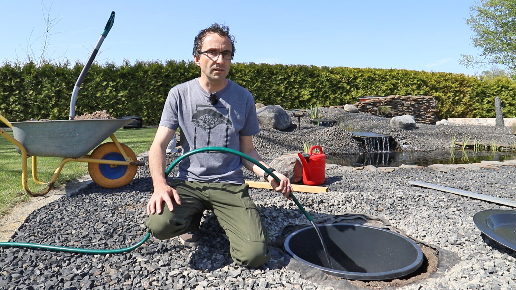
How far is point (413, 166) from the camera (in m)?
4.473
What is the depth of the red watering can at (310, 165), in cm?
338.5
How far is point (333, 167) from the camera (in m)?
4.457
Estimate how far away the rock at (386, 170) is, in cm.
430.5
